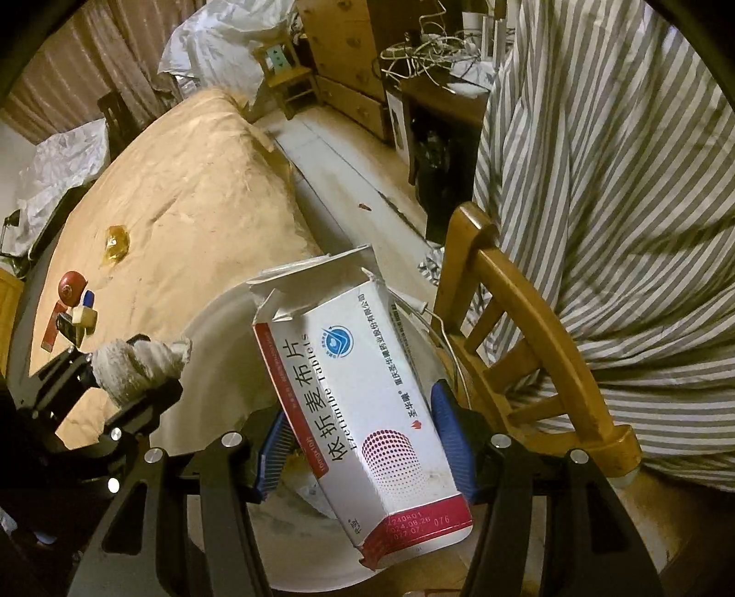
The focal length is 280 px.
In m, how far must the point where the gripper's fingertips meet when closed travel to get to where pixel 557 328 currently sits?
0.159

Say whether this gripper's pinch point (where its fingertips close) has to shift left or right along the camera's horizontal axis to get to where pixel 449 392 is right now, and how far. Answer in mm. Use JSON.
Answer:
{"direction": "right", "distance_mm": 33}

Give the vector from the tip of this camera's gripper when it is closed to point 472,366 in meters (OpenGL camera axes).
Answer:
(0.134, -0.032, -0.209)

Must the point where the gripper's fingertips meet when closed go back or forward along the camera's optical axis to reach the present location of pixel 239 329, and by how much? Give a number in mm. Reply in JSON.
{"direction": "forward", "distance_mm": 121}

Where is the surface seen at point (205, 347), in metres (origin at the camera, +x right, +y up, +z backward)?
(-0.150, -0.033, -0.231)

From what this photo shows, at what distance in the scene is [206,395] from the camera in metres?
0.241

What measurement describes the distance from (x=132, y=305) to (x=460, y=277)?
1.354 feet

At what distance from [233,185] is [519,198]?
485mm

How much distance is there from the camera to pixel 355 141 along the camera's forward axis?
1.175 meters

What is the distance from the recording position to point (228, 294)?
22.0cm

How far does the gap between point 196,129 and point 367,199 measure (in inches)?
25.76

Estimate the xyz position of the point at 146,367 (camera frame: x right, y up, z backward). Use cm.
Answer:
(-11.8, -2.9, -11.5)

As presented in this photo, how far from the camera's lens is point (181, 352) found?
137mm

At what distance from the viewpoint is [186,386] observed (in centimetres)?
21.8

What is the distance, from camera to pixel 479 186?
52.8 cm

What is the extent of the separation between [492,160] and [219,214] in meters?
0.515

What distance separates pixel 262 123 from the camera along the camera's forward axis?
1.491m

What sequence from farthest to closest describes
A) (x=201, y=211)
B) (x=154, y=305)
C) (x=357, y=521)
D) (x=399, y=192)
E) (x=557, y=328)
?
(x=399, y=192)
(x=201, y=211)
(x=154, y=305)
(x=557, y=328)
(x=357, y=521)

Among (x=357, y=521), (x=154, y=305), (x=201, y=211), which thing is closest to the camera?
(x=357, y=521)

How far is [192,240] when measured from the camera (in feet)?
0.988

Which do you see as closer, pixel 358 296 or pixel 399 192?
pixel 358 296

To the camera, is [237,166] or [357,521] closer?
[357,521]

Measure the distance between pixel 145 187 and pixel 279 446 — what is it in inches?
27.79

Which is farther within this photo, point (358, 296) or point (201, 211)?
point (201, 211)

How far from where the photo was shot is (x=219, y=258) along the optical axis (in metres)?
0.278

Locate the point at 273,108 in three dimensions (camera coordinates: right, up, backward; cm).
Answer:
(-62.8, 137.4, -146.3)

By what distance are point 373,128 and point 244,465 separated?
133.8 centimetres
